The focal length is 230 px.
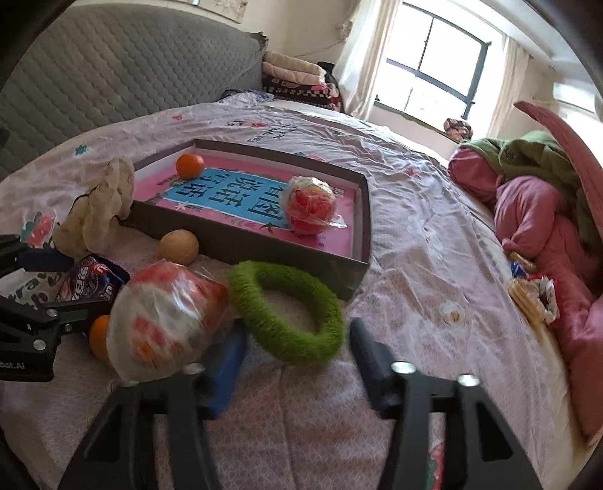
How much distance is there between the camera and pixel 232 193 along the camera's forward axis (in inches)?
10.12

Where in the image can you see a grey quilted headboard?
(113,75)

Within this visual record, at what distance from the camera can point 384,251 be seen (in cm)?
24.1

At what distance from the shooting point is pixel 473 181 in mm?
621

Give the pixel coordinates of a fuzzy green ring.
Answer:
(249, 298)

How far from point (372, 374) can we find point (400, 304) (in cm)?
12.7

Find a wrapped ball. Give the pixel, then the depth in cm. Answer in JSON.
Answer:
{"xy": [311, 205], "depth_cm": 18.6}

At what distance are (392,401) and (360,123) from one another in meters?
1.54

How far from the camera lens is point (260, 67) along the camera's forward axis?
130.6 cm

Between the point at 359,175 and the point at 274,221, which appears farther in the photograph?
the point at 359,175

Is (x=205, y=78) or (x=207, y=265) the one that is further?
(x=205, y=78)

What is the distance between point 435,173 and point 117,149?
82.0cm

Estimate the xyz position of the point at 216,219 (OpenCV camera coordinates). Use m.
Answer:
(-0.081, -0.044, 0.213)

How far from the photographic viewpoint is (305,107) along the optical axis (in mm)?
1241

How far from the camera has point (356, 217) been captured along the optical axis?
26.4 cm

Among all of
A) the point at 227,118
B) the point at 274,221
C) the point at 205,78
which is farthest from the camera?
the point at 205,78

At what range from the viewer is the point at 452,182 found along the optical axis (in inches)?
26.15

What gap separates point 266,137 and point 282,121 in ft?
0.70

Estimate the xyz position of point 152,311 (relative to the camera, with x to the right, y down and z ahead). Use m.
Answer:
(-0.061, 0.020, 0.080)

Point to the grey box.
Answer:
(264, 256)

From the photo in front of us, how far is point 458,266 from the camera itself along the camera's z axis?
25.9 cm
